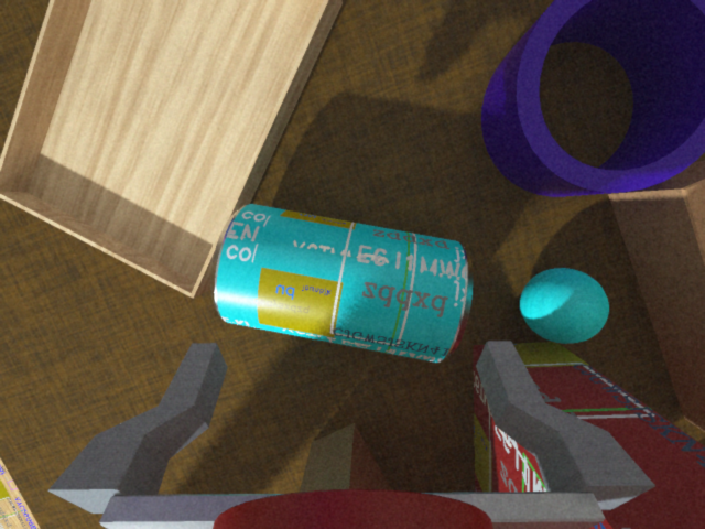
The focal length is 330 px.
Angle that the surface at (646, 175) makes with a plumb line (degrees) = 90
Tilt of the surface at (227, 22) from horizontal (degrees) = 0
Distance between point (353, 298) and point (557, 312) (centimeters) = 11
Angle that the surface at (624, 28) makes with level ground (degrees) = 90
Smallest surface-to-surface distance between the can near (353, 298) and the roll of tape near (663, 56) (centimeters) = 5
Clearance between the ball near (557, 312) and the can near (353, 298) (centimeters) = 4
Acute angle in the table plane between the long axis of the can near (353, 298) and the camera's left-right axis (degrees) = 10
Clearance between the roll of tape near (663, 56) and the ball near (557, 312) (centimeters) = 4
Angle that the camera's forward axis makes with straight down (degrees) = 10
